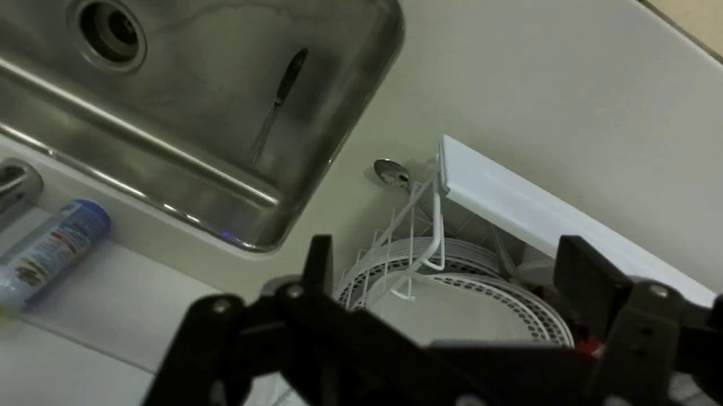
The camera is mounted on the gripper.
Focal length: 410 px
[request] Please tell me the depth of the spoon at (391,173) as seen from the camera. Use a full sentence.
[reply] The camera is separated from the spoon at (391,173) by 47.1cm.
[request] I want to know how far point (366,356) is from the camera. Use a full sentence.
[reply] In camera coordinates, point (366,356) has a depth of 8.4cm.
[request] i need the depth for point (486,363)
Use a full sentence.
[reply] From the viewpoint of this photo, point (486,363) is 9.0cm away.
